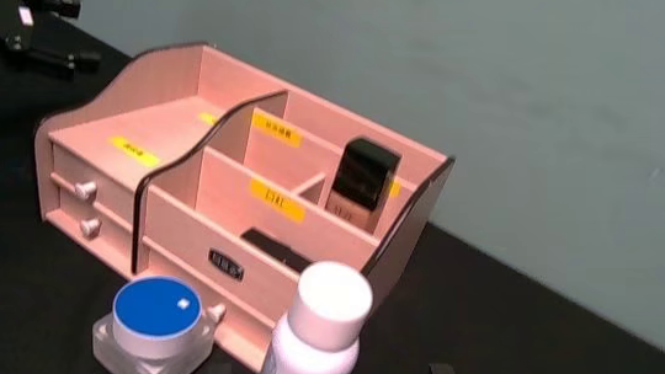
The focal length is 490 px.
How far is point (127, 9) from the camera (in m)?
0.767
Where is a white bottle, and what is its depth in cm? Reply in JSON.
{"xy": [312, 356], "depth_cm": 22.0}
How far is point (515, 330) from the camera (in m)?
0.456
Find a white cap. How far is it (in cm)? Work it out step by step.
Location: (333, 300)
Edges: (312, 345), (346, 265)
Apparent span = sqrt((346 - 312)^2 + (345 - 265)^2) = 87 px
Real span: about 4.0 cm
Depth = focal length * real span / apparent span = 490 * 4.0 / 87 = 22.5 cm
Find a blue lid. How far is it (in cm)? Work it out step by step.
Location: (155, 306)
Edges: (113, 306), (200, 306)
Apparent span = 200 - 113 = 87 px
Real span: about 5.2 cm
Depth = focal length * real span / apparent span = 490 * 5.2 / 87 = 29.3 cm
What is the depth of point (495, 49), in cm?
49.3
